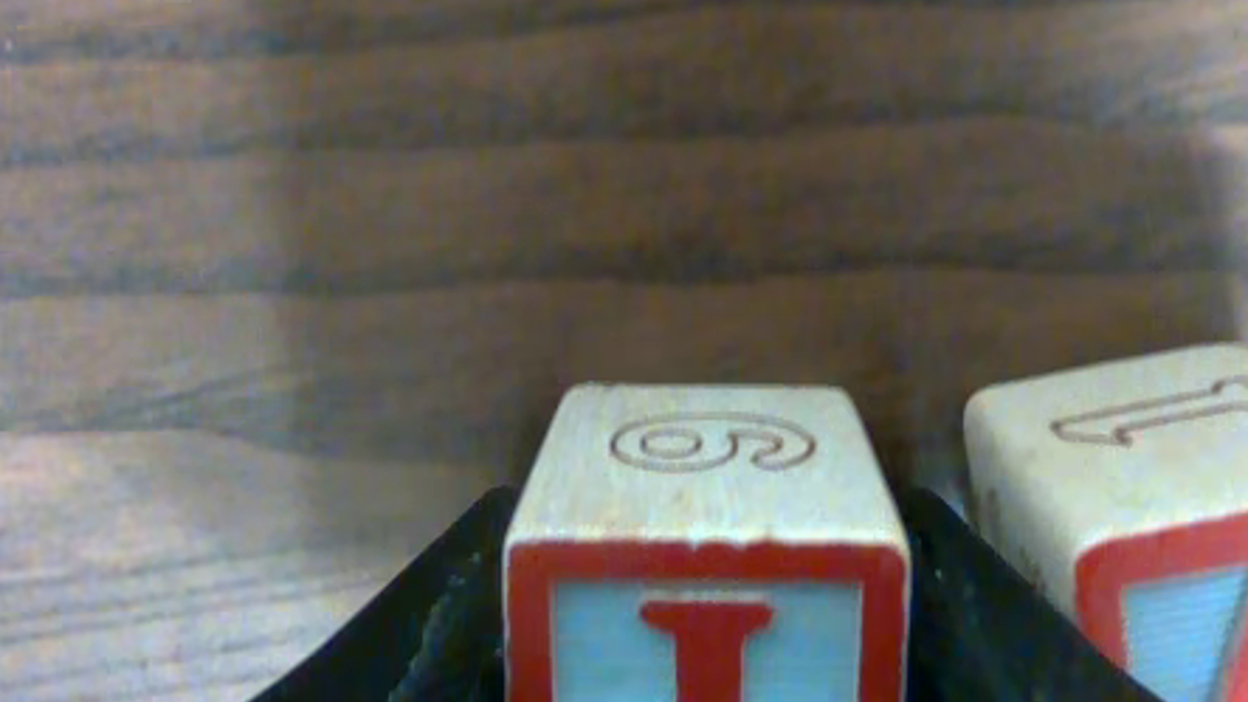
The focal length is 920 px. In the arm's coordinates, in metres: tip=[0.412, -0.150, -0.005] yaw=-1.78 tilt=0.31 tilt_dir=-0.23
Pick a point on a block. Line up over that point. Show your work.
Block: at (708, 559)
Where the gripper would land: (690, 541)
Error right in the picture ≈ 0.000 m
Error up in the picture ≈ 0.012 m
Picture right, in the arm's axes = (cos(yaw), sin(yaw)) = (cos(-1.78), sin(-1.78)) = (-0.208, -0.978)
Picture up, in the arm's axes = (-sin(yaw), cos(yaw)) = (0.978, -0.208)
Move = error right * picture right + error up * picture up = 0.000 * (-0.208, -0.978) + 0.012 * (0.978, -0.208) = (0.012, -0.002) m
New position = tip + move = (0.412, -0.150) + (0.012, -0.002) = (0.424, -0.152) m
Distance to move = sqrt(0.012^2 + (-0.002)^2) = 0.012 m
Lined up before moving (within 0.02 m)? 0.012 < 0.02, so yes
